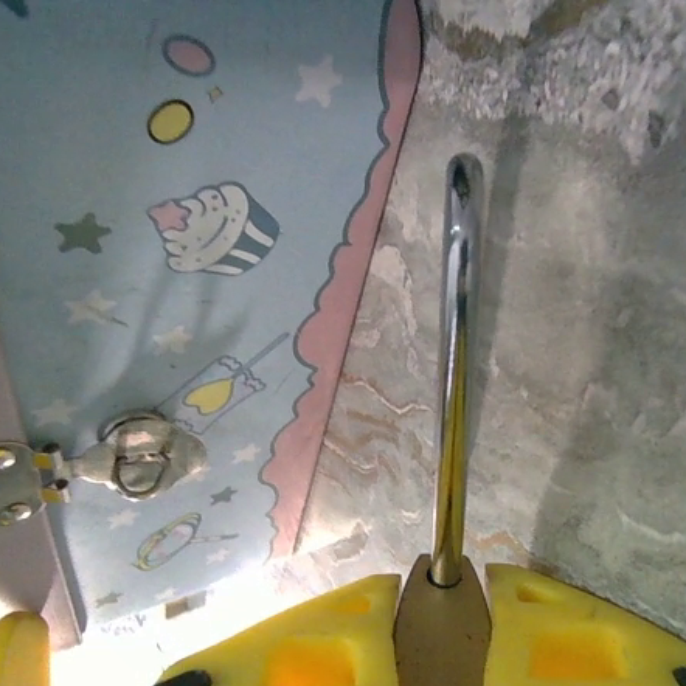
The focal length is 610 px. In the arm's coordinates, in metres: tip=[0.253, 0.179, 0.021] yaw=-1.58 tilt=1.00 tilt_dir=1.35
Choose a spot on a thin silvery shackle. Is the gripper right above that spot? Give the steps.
Thin silvery shackle: pixel (452, 357)
Spot straight below the gripper: (495, 579)
Offset right in the image: about 0.000 m
Offset up in the image: about 0.038 m
Image right, in the arm's axes = (cos(yaw), sin(yaw)) = (cos(-1.58), sin(-1.58)) = (-0.009, -1.000)
Image up, in the arm's axes = (-sin(yaw), cos(yaw)) = (1.000, -0.009)
Move = offset right * image right + offset up * image up = 0.000 * (-0.009, -1.000) + 0.038 * (1.000, -0.009) = (0.038, 0.000) m
Target = tip + move = (0.253, 0.179) + (0.038, 0.000) = (0.291, 0.179) m
Length of the move = sqrt(0.038^2 + 0.000^2) = 0.038 m
Lined up (within 0.02 m)? 0.038 >= 0.02, so no
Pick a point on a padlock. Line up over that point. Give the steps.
Padlock: pixel (441, 637)
Spot straight below the gripper: (495, 579)
Offset right in the image: about 0.014 m, after correcting for the viewing angle (in raw pixels, the point is left of the landing spot)
Offset up in the image: about 0.007 m, after correcting for the viewing angle (in raw pixels, the point is below the landing spot)
Image right, in the arm's axes = (cos(yaw), sin(yaw)) = (cos(-1.58), sin(-1.58)) = (-0.009, -1.000)
Image up, in the arm's axes = (-sin(yaw), cos(yaw)) = (1.000, -0.009)
Move = offset right * image right + offset up * image up = 0.014 * (-0.009, -1.000) + 0.007 * (1.000, -0.009) = (0.007, -0.014) m
Target = tip + move = (0.253, 0.179) + (0.007, -0.014) = (0.260, 0.165) m
Length of the move = sqrt(0.007^2 + (-0.014)^2) = 0.016 m
Lined up to begin with (within 0.02 m)? 0.016 < 0.02, so yes
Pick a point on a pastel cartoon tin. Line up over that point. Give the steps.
Pastel cartoon tin: pixel (171, 233)
Spot straight below the gripper: (495, 579)
Offset right in the image: about -0.027 m
Offset up in the image: about 0.056 m
Image right, in the arm's axes = (cos(yaw), sin(yaw)) = (cos(-1.58), sin(-1.58)) = (-0.009, -1.000)
Image up, in the arm's axes = (-sin(yaw), cos(yaw)) = (1.000, -0.009)
Move = offset right * image right + offset up * image up = -0.027 * (-0.009, -1.000) + 0.056 * (1.000, -0.009) = (0.056, 0.026) m
Target = tip + move = (0.253, 0.179) + (0.056, 0.026) = (0.309, 0.205) m
Length of the move = sqrt(0.056^2 + 0.026^2) = 0.062 m
Lined up to begin with (within 0.02 m)? 0.062 >= 0.02, so no
